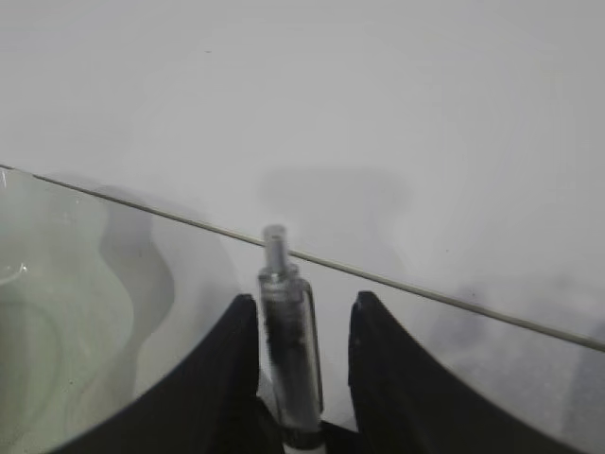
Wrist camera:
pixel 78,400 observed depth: 25.1 cm.
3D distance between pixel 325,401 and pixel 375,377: 16.4 cm.
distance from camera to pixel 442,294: 25.9 cm.
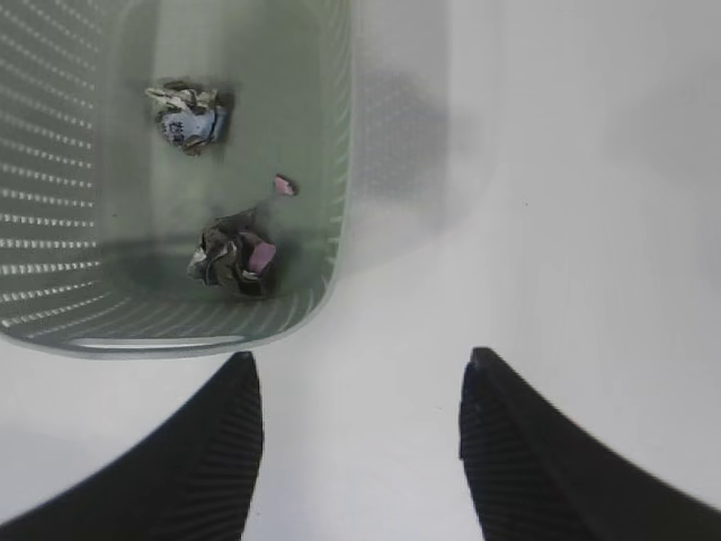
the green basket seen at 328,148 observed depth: 30.1 cm.
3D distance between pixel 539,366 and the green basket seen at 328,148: 16.3 cm.
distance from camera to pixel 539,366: 29.5 cm.
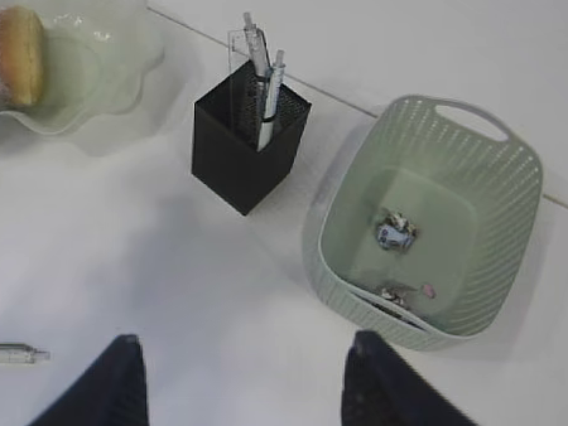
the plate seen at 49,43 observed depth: 65.6 cm.
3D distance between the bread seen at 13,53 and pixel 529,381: 55.1 cm.
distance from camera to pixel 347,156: 63.9 cm.
